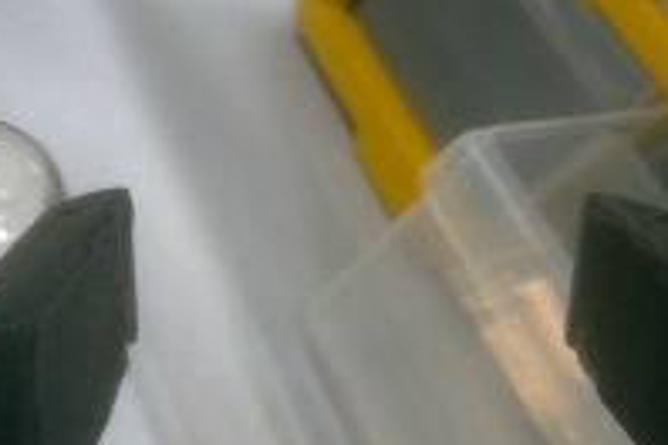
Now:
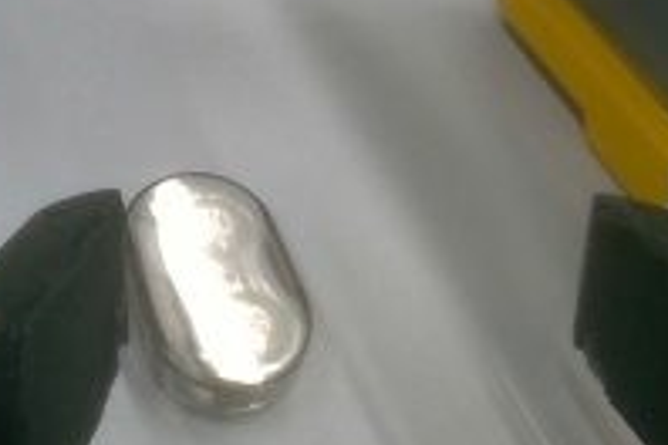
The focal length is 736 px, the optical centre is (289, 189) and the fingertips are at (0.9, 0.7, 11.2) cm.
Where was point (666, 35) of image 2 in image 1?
[431, 71]
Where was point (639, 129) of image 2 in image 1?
[398, 148]
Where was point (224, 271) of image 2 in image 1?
[1, 219]
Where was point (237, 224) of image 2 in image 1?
[22, 175]
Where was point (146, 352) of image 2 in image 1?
out of view
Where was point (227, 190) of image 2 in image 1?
[16, 141]
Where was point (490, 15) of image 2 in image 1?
[287, 25]
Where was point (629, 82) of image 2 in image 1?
[396, 106]
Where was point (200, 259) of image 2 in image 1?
out of view
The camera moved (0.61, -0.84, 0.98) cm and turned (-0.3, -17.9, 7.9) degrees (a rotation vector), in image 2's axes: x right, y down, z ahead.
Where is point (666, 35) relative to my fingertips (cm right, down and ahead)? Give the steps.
Match in image 1: (431, 71)
Lens distortion: small, but there's too little parallax to triangulate reliably
Depth by eye ≈ 24.8 cm
Right of the camera = (x - centre x) * depth / focal length = (666 - 289) * 24.8 / 736 = 12.7 cm
Down from the camera = (y - centre y) * depth / focal length = (35 - 189) * 24.8 / 736 = -5.2 cm
Offset = (right, down, depth) - fingertips = (12.7, -5.2, 24.8) - (0.9, 0.7, 11.2) = (11.8, -5.9, 13.6) cm
Is that point where the fingertips would close? no
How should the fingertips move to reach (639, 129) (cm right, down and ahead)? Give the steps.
Match in image 1: (398, 148)
Lens distortion: small
With the camera's turn undone = (398, 148) rotated by (0.3, 17.9, -7.9) degrees = (644, 107)
Disparity in y = 107 - 129 = -22 px
Pixels from centre = 107 - 189 = -82 px
Depth = (focal length * move down - pixels from centre * move ahead) / disparity = (736 * (-0.84) - (-82) * 0.98) / (-22) = (-618.24 - (-80.36)) / (-22) = -537.88 / (-22) = 24.4 cm
Right of the camera = (x - centre x) * depth / focal length = (639 - 289) * 24.4 / 736 = 11.6 cm
Down from the camera = (y - centre y) * depth / focal length = (129 - 189) * 24.4 / 736 = -2.0 cm
Offset = (right, down, depth) - fingertips = (11.6, -2.0, 24.4) - (0.9, 0.7, 11.2) = (10.7, -2.7, 13.2) cm
Is that point where the fingertips would close? no
